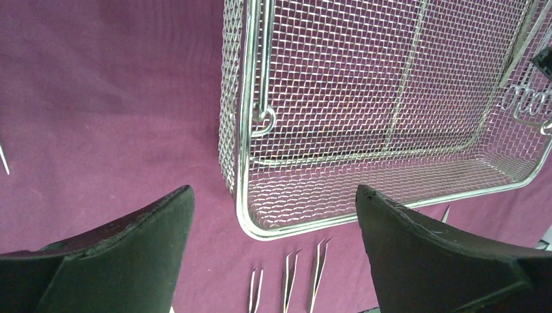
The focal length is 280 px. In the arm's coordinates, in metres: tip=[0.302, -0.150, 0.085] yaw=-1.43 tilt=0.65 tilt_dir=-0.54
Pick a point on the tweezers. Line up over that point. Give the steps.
Tweezers: at (254, 297)
Spot straight below the gripper: (233, 147)
Gap right in the image ~ 0.013 m
Gap up in the image ~ -0.167 m
Image right, in the arm's axes = (cos(yaw), sin(yaw)) = (cos(-1.43), sin(-1.43)) = (0.140, -0.990)
Image up, in the arm's axes = (-sin(yaw), cos(yaw)) = (0.990, 0.140)
Move = gap right * image right + gap up * image up = 0.013 * (0.140, -0.990) + (-0.167) * (0.990, 0.140) = (-0.164, -0.036) m
New position = tip + move = (0.302, -0.150) + (-0.164, -0.036) = (0.138, -0.186) m
Distance to move = sqrt((-0.164)**2 + (-0.036)**2) = 0.168 m
Lined up to begin with (within 0.02 m)? 0.168 >= 0.02, so no
